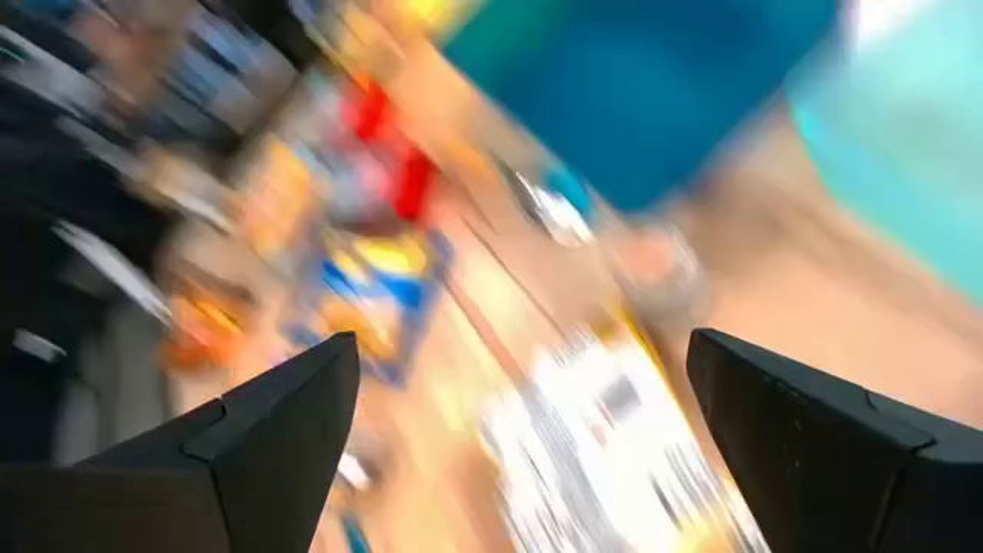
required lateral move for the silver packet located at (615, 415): right
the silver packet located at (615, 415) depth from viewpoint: 0.221 m
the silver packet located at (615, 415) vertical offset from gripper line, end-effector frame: down: 0.080 m
